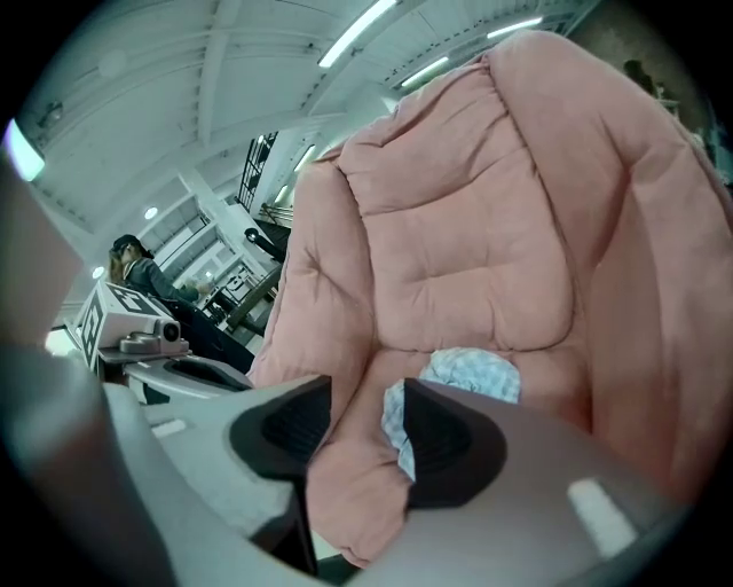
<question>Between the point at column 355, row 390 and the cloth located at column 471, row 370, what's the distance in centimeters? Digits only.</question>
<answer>20.9</answer>
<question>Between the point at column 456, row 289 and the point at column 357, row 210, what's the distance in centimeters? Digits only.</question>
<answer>27.7</answer>
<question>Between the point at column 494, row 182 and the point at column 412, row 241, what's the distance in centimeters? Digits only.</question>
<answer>17.2</answer>
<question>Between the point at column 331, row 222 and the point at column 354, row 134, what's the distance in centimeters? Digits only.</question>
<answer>22.2</answer>
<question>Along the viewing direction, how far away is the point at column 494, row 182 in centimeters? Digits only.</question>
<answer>20.5</answer>
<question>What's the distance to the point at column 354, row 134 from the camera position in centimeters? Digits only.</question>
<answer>31.3</answer>
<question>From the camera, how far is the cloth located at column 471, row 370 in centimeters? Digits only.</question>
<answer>18.7</answer>
